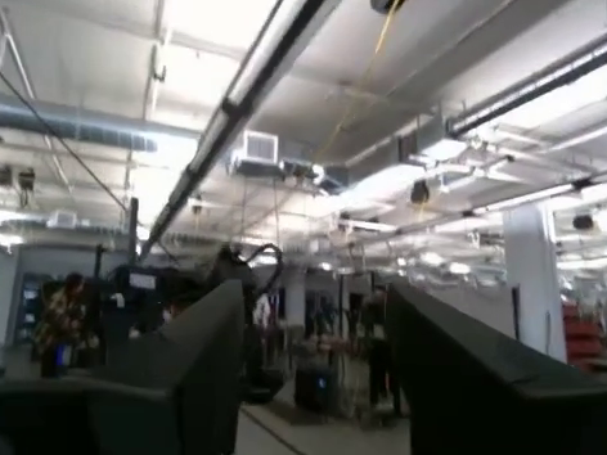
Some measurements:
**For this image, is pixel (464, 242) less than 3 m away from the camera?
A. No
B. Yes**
A. No

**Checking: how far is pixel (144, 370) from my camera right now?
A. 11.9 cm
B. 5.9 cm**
B. 5.9 cm

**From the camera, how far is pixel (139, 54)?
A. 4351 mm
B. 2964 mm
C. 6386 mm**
B. 2964 mm

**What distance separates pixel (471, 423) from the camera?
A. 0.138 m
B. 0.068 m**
B. 0.068 m

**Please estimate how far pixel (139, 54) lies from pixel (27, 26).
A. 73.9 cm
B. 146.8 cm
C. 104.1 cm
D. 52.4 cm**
A. 73.9 cm

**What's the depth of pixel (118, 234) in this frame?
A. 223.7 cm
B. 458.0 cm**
B. 458.0 cm

